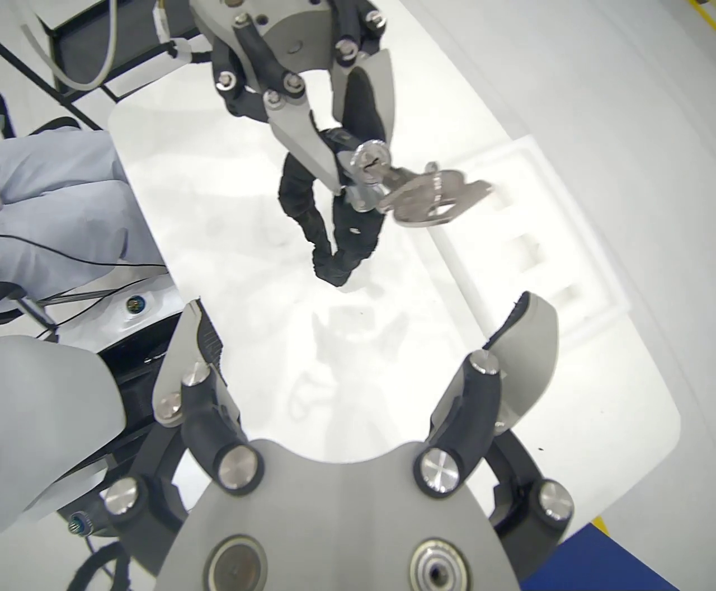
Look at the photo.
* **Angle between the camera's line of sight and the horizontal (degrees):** 84
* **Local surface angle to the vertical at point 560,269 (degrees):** 87
